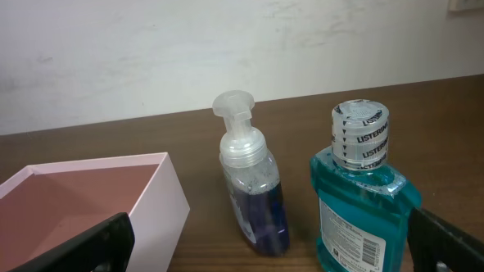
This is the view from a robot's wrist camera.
Prompt: my fingertips and the teal bottle seen at [368, 196]: how far apart?
[A] 0.208 m [B] 0.089 m [C] 0.136 m
Response: B

